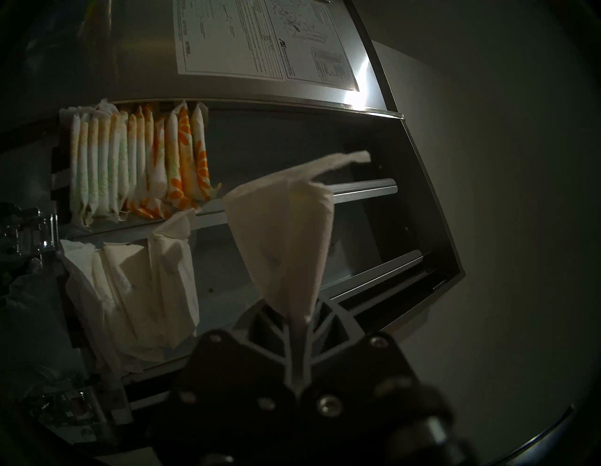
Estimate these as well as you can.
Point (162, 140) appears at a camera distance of 182 mm.
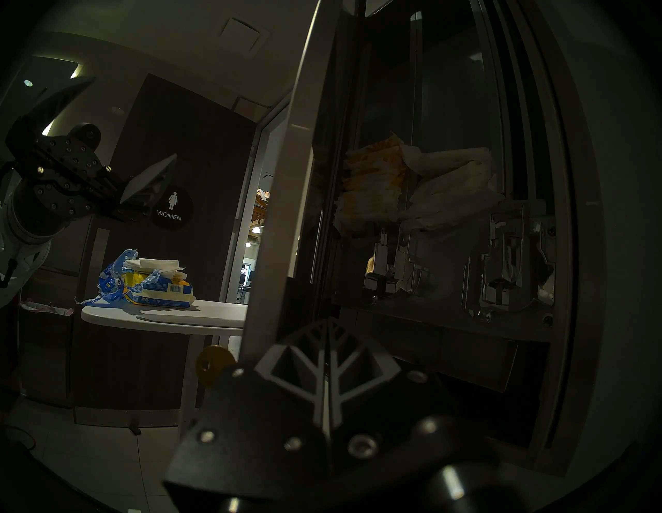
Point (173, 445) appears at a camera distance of 1373 mm.
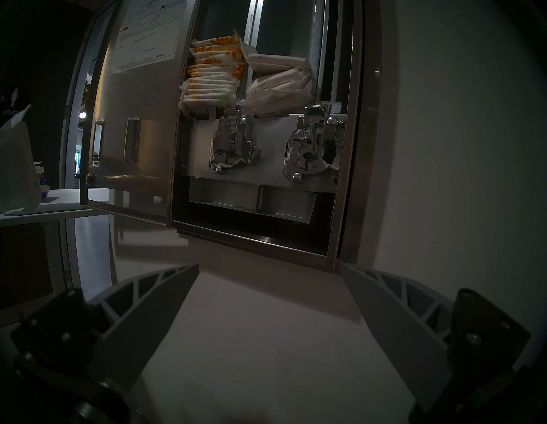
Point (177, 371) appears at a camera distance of 477 mm.
